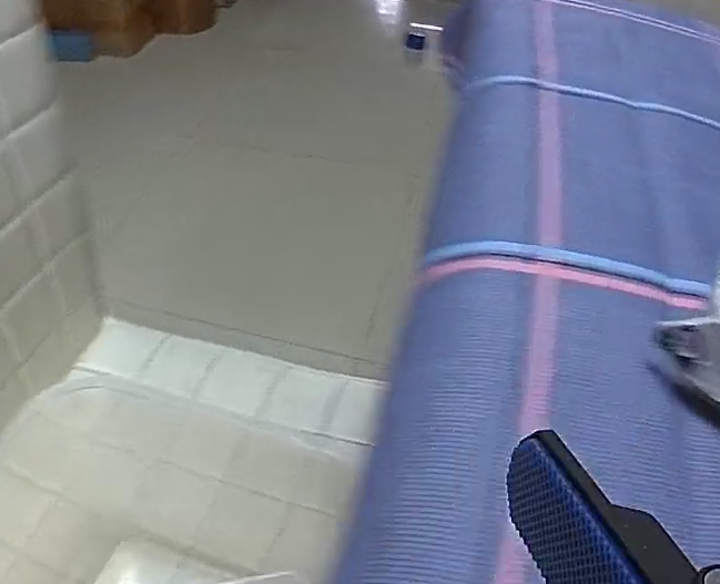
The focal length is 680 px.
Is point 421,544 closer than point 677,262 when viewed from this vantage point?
Yes

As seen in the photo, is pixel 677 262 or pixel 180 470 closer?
pixel 677 262

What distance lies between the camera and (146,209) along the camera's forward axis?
1.519m

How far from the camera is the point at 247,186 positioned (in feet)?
5.245

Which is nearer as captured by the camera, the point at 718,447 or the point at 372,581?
the point at 372,581

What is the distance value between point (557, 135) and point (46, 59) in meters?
0.356

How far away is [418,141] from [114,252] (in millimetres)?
855

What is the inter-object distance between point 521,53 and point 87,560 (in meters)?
0.487

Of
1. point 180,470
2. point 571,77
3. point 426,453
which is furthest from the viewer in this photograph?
point 180,470

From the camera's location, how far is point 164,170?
1626 mm

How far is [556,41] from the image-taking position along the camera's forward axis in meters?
0.449

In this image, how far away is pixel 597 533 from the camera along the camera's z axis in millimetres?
88

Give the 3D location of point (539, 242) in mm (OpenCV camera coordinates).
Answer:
(79, -21, 291)

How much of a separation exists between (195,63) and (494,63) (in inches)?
72.02

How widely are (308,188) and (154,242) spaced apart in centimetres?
39.4

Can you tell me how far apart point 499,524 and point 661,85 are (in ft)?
1.123

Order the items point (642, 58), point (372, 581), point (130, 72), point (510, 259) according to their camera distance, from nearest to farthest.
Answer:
point (372, 581) < point (510, 259) < point (642, 58) < point (130, 72)

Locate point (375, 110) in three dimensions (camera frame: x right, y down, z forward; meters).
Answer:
(0.053, -0.511, 1.895)

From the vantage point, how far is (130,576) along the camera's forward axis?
47.0 centimetres

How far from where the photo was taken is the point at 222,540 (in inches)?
19.73

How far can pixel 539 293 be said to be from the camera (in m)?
0.268

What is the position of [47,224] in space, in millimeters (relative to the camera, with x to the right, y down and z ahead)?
(-245, -53, 497)

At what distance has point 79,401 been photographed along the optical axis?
57.6 centimetres
